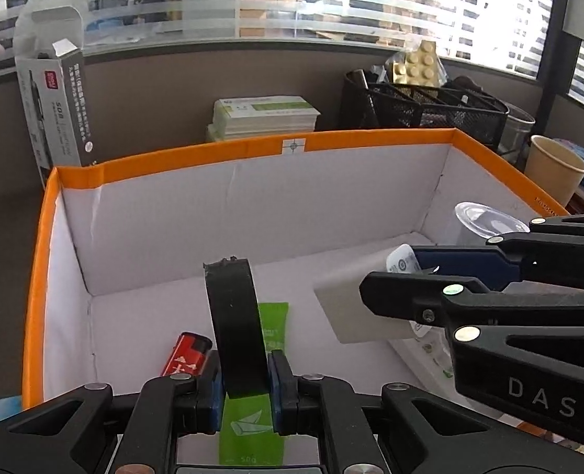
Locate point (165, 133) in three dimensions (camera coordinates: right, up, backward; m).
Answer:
(-0.128, 0.109, -0.379)

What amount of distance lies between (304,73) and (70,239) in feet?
0.980

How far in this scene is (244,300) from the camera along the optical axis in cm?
12.1

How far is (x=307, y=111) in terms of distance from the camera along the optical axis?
37.8 cm

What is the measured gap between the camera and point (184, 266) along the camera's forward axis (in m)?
0.260

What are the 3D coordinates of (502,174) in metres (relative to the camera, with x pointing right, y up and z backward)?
(0.155, 0.048, -0.254)

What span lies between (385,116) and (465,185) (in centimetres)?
11.4

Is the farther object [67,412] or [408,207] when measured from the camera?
[408,207]

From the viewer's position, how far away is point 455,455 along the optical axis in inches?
2.39

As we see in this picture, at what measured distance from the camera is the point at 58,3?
26.4 cm

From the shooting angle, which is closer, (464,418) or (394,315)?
(464,418)

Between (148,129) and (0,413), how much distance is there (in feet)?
0.978

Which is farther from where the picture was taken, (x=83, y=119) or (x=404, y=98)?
(x=404, y=98)

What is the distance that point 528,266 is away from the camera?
0.459 feet

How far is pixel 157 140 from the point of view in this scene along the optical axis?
381 millimetres

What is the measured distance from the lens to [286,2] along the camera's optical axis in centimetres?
34.8

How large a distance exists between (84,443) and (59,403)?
0.65 inches

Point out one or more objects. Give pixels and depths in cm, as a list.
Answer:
- red lighter (187,354): 20.6 cm
- green sachet (250,427): 17.3 cm
- orange-rimmed box (166,155): 20.4 cm
